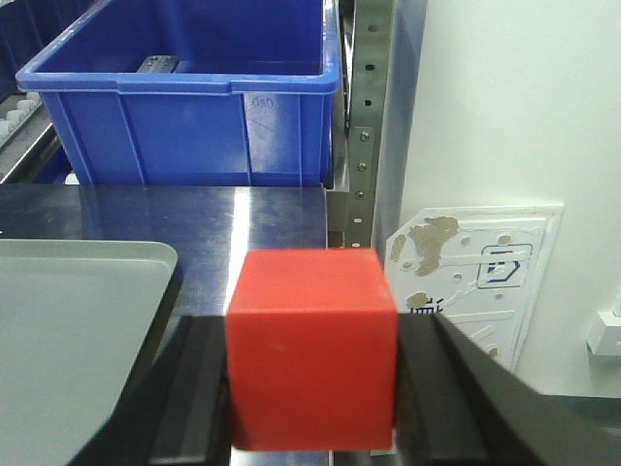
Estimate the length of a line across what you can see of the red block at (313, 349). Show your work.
Actual size ~ 3.3 cm
Opposite edges: (227, 349), (396, 349)
Size in pixels = 396 - 227 = 169 px
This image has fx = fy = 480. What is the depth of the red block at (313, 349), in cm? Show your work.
Depth = focal length * actual size / size in pixels = 480 * 3.3 / 169 = 9.4 cm
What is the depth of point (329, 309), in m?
0.09
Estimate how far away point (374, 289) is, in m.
0.10
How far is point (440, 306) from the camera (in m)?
0.95
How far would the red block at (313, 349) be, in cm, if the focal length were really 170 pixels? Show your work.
Depth = focal length * actual size / size in pixels = 170 * 3.3 / 169 = 3.3 cm
